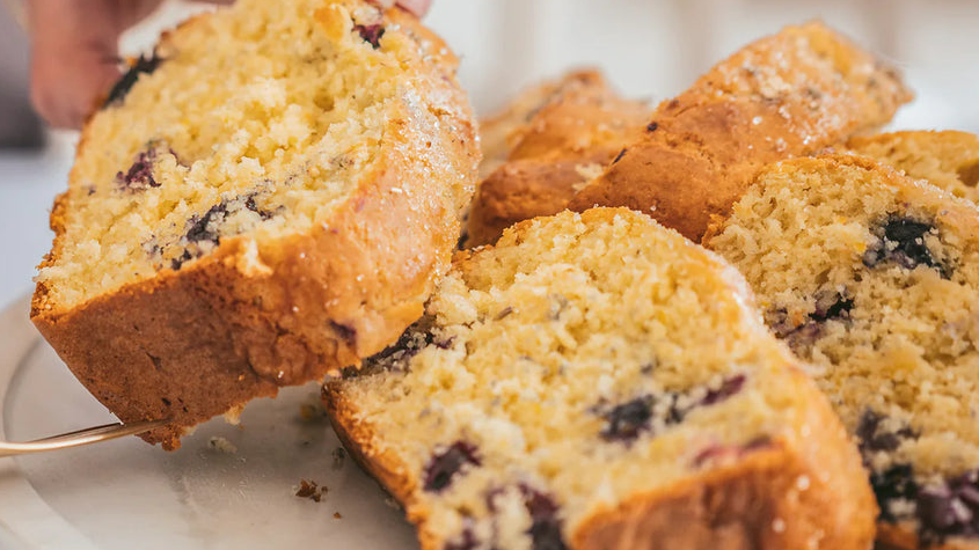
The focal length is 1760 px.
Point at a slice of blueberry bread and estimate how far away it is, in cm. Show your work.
Position in the image: (604, 441)
Endpoints: (374, 358), (870, 542)
Size in the image = √((870 - 374)² + (542 - 358)²) = 529 px
True size ≈ 9.5 cm
Distance from the camera = focal length · true size / size in the image = 1760 · 9.5 / 529 = 31.6 cm
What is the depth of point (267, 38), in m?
0.407
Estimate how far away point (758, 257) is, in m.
0.361
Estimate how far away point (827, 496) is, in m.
0.302
